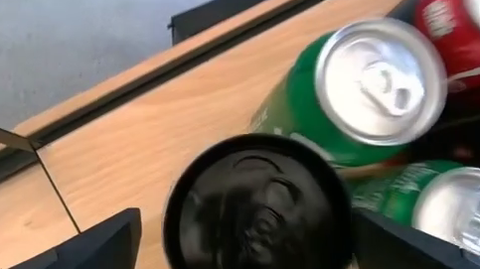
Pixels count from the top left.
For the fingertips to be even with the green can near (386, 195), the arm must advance 1.4 inches.
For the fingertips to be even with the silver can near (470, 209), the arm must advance 0.8 inches.
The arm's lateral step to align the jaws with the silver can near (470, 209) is 3.8 inches right.
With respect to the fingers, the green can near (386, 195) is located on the right.
